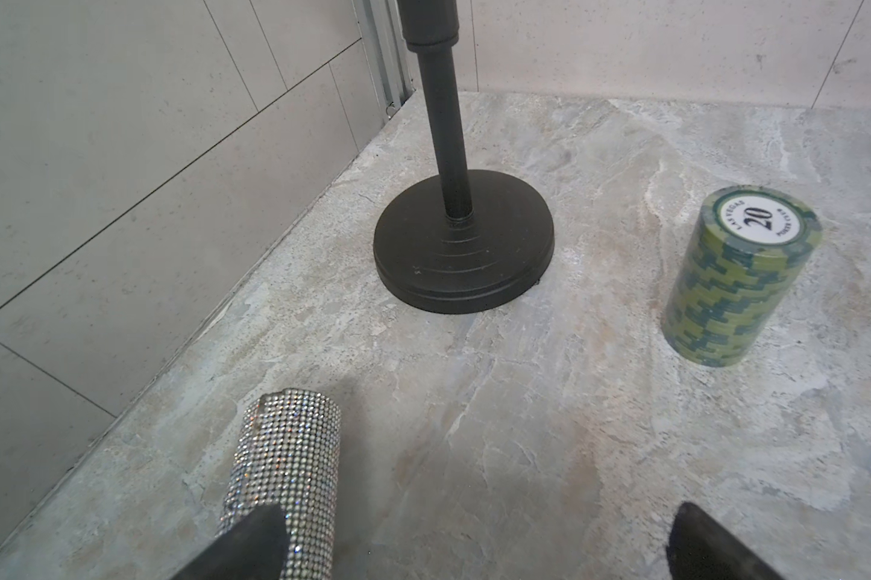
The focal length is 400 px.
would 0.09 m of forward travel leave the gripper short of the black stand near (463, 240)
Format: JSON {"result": true}
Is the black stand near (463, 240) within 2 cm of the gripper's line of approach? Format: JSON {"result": true}
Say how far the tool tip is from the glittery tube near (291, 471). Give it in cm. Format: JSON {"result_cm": 8.3}
